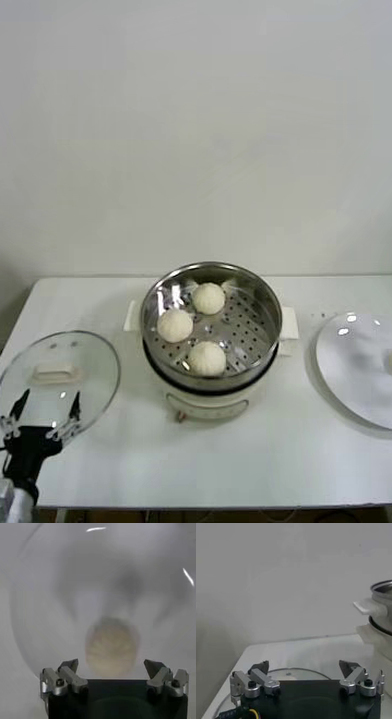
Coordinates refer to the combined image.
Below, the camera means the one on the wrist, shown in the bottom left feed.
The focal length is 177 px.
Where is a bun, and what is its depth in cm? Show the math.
Location: (111, 645)
Opposite edges: (85, 645), (137, 648)
Size in the image = √((137 - 85)² + (648 - 645)²) = 52 px
Physical size ≈ 9.1 cm
Depth = focal length · physical size / size in the image = 177 · 9.1 / 52 = 31.0 cm
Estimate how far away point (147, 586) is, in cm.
30.4
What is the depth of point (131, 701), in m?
0.137
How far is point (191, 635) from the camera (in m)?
0.315
